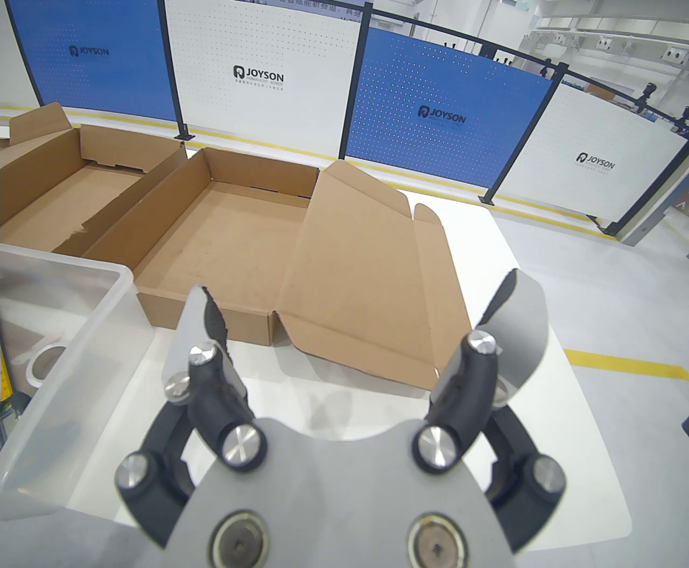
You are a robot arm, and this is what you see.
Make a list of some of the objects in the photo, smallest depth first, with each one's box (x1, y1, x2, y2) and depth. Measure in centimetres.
1. open cardboard box: [85, 148, 470, 388], 34.5 cm
2. white barrier panel: [166, 0, 360, 157], 194.1 cm
3. blue barrier panel: [346, 29, 550, 188], 198.6 cm
4. white barrier panel: [498, 84, 686, 221], 203.1 cm

